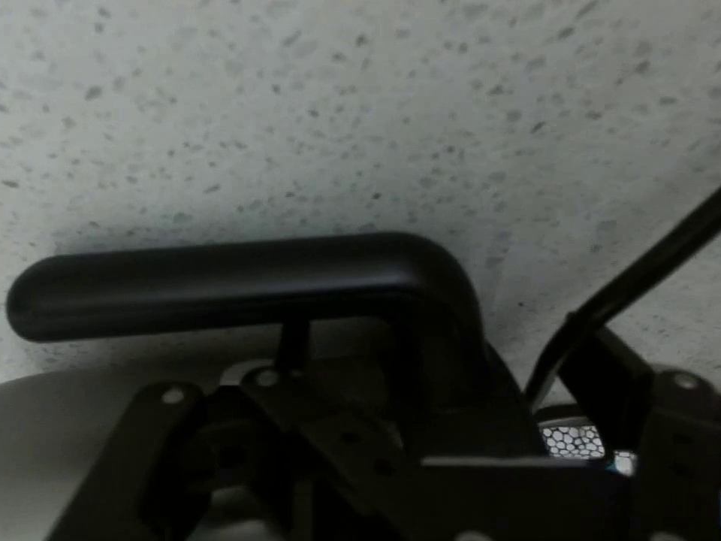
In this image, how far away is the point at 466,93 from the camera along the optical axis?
0.375 ft

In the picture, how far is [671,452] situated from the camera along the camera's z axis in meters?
0.091

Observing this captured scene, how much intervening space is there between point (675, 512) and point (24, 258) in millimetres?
154

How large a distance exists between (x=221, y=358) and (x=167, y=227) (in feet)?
0.222

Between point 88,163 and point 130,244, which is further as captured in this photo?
point 130,244

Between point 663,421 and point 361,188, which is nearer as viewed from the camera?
point 663,421

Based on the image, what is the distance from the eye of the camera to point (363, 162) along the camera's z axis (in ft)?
0.419

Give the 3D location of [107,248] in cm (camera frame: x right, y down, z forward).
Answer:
(-6.8, -0.6, 14.4)

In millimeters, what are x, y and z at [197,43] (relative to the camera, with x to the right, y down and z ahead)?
(-29, -41, 97)

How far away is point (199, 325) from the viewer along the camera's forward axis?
0.133 metres

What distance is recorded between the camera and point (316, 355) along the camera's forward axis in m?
0.193

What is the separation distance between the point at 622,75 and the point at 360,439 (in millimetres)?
89

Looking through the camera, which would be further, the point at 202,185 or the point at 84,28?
the point at 202,185

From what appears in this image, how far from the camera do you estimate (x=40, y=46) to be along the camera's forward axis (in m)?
0.094

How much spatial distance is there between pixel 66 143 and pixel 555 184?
114 millimetres

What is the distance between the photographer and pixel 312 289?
0.428 ft

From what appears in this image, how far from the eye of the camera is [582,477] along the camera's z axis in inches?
3.70

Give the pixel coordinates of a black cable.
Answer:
(689, 240)
